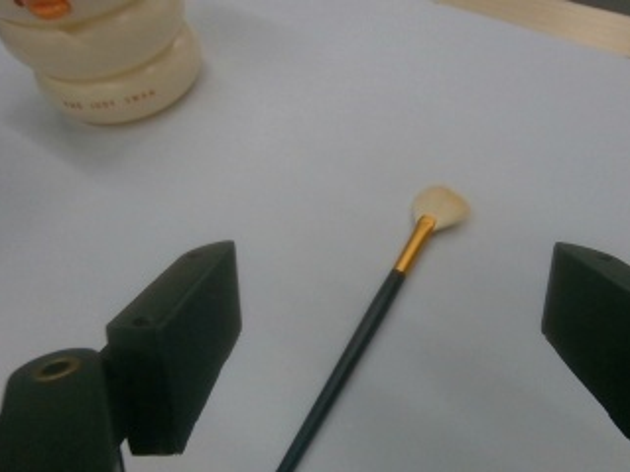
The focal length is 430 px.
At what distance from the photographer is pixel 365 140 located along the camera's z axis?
25.7 cm

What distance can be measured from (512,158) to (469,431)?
15.3cm

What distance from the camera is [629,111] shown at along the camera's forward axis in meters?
0.250

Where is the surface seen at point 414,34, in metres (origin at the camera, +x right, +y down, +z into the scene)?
(0.075, -0.152, 0.315)

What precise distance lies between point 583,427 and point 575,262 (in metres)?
0.113

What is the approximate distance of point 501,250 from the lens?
0.205 metres

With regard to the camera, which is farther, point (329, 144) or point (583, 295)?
point (329, 144)

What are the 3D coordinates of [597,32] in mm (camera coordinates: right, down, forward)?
(226, -163, 321)

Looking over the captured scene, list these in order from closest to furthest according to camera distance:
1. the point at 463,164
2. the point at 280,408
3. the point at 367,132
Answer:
the point at 280,408
the point at 463,164
the point at 367,132

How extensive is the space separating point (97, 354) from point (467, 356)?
15.1 cm

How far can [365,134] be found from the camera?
0.260 m

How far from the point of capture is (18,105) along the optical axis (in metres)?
0.307

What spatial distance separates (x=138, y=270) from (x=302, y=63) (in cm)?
18.2

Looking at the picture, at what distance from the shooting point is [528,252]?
0.665 feet

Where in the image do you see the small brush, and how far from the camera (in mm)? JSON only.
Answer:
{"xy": [375, 321], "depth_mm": 188}

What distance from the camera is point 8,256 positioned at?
0.766 feet

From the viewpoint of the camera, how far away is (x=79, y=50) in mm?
237

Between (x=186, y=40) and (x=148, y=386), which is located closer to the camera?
(x=148, y=386)
